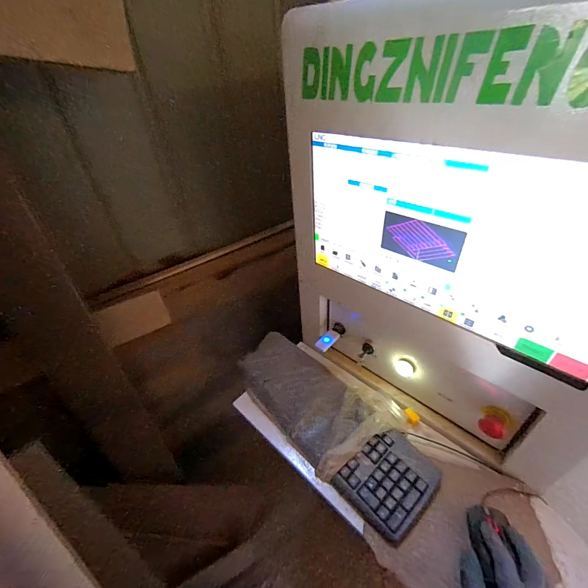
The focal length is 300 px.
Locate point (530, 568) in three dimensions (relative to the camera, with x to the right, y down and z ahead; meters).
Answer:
(0.319, 0.369, 0.406)

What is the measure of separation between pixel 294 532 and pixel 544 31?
1.617 meters

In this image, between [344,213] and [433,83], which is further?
[344,213]

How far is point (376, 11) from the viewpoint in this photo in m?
0.328

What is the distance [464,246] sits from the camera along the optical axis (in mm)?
395

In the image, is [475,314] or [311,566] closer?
[475,314]

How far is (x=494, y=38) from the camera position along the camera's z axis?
27.4 cm

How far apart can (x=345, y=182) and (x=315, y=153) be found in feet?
0.225

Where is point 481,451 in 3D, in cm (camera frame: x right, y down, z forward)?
(34.6, 29.1, 55.8)

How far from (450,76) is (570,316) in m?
0.302

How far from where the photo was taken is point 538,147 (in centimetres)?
29.3

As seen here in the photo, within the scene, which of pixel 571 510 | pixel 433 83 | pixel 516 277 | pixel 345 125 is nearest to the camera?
pixel 433 83

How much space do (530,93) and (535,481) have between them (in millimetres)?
564

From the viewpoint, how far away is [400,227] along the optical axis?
1.474 ft

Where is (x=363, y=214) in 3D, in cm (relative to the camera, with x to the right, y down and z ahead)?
(11.0, -12.8, 48.2)

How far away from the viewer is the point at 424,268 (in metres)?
0.454

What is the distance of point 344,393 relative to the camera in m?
0.658

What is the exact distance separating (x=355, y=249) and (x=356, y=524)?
463 mm

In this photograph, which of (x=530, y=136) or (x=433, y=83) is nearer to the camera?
(x=530, y=136)

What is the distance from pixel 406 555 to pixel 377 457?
13.7 centimetres

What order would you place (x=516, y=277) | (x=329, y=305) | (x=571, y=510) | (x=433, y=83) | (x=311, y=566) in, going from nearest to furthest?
(x=433, y=83) < (x=516, y=277) < (x=329, y=305) < (x=311, y=566) < (x=571, y=510)

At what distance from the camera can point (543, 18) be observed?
248mm

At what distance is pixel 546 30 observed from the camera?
0.821 ft
